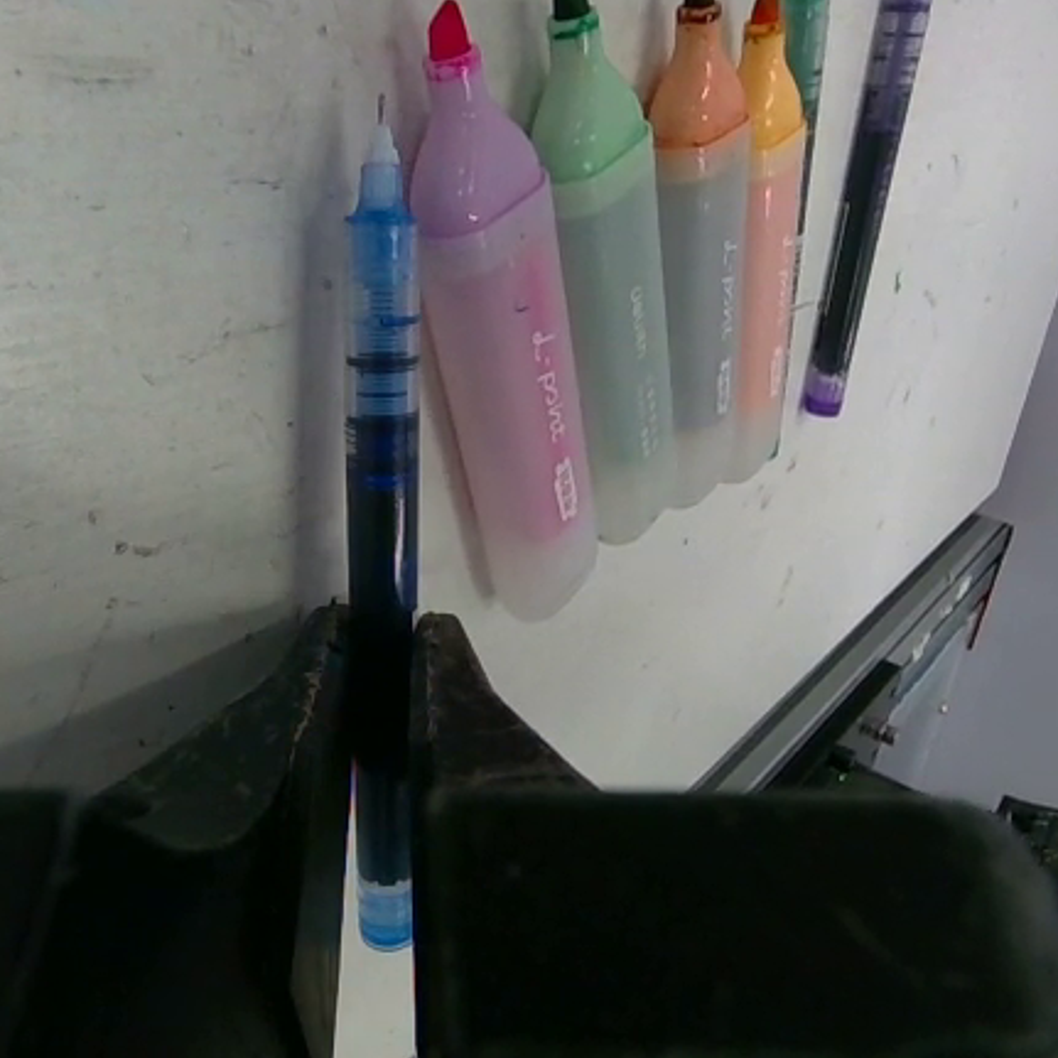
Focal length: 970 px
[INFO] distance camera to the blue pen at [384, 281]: 4.7 inches.
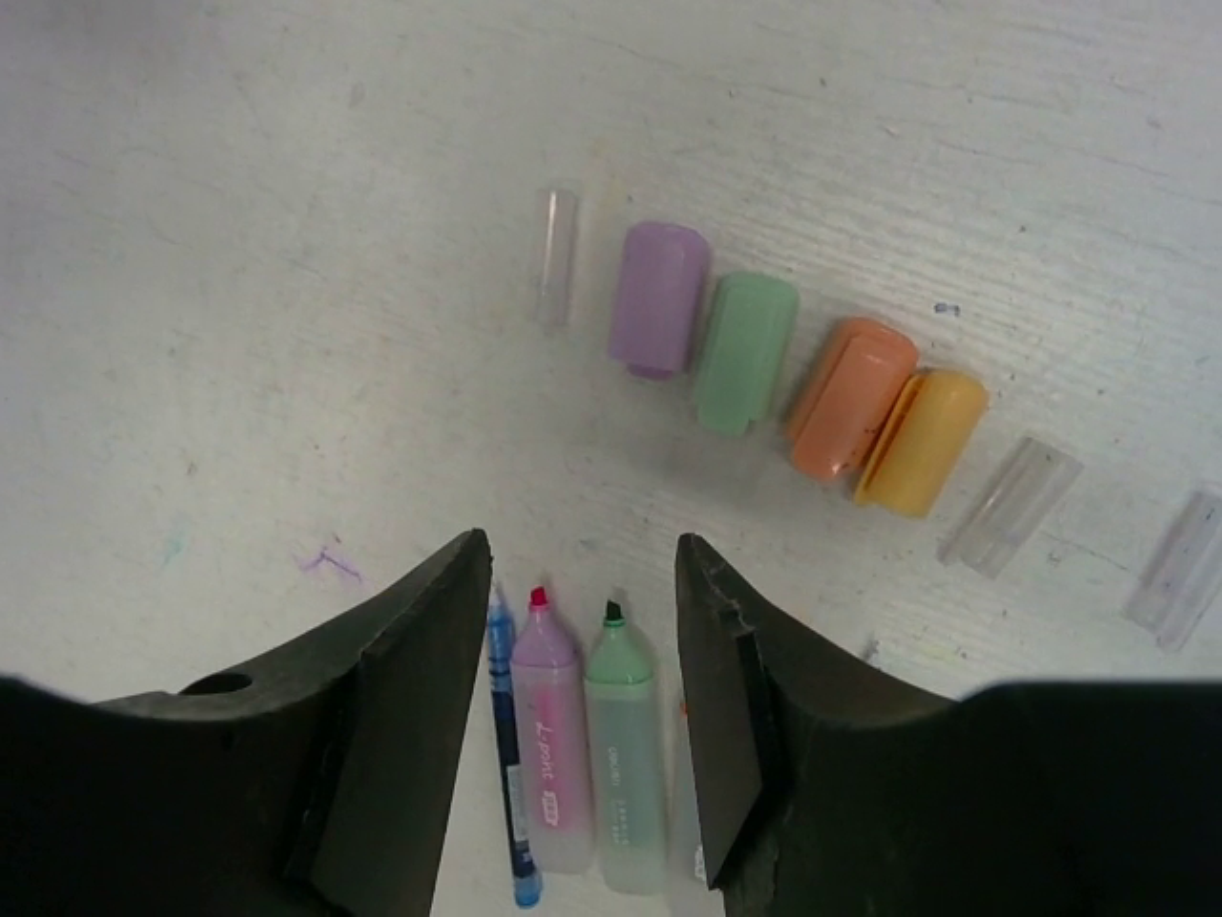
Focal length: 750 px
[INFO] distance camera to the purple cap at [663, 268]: 8.2 inches.
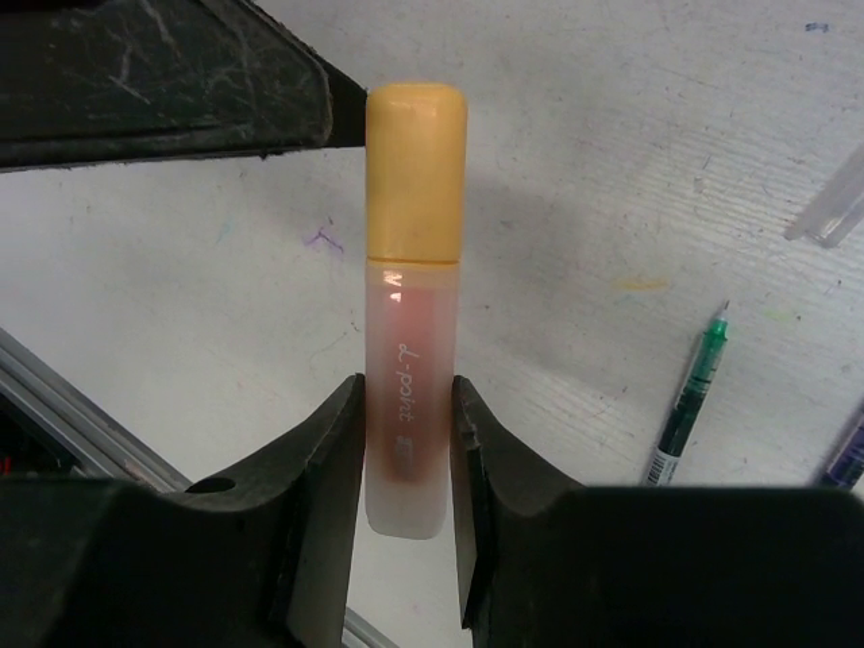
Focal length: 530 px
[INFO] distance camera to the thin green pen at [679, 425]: 8.3 inches.
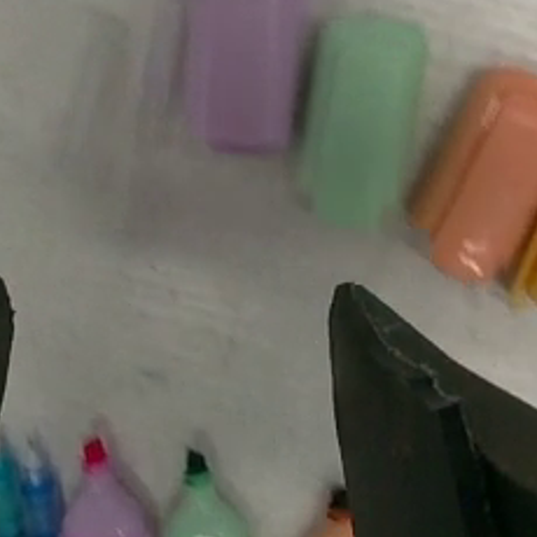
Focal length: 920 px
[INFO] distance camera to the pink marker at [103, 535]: 8.8 inches.
